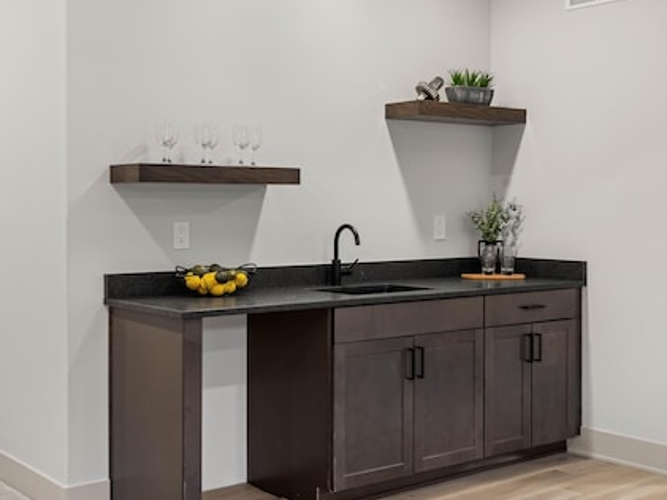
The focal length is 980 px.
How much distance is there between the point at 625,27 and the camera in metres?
4.79

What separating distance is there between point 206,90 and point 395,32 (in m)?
1.16

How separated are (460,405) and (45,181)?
6.75 feet

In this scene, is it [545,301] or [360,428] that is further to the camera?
[545,301]

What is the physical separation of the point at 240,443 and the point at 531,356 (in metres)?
1.46

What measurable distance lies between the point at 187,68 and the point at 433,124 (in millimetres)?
1476

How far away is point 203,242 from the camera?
4.24 m

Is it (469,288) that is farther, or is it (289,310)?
(469,288)

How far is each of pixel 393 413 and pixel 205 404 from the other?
0.82m

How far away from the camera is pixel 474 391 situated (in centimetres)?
447

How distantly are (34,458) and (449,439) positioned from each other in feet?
5.91

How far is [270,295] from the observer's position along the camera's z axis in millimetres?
4113

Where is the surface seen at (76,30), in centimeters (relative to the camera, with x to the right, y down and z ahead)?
(-103, -88, 387)

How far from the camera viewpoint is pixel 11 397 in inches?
171

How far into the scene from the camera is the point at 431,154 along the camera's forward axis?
5.11 meters

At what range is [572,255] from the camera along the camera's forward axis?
16.6ft

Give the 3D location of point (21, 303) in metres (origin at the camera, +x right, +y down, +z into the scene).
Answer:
(-1.36, 0.23, 4.23)

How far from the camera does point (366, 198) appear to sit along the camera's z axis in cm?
482

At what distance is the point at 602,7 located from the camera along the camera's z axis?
4.87 meters

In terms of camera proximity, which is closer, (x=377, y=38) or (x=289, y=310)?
(x=289, y=310)

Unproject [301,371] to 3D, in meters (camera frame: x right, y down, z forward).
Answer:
(-0.13, 0.50, 4.08)
